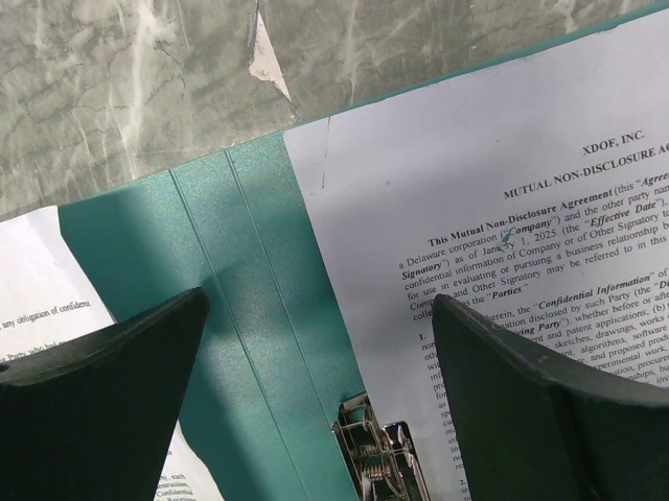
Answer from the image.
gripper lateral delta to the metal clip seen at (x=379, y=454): Right 2.5 cm
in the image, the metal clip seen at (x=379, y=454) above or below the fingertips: Below
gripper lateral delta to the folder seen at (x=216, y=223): Left 3.5 cm
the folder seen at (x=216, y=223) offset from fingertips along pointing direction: 1.8 cm
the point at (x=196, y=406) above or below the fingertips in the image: Below
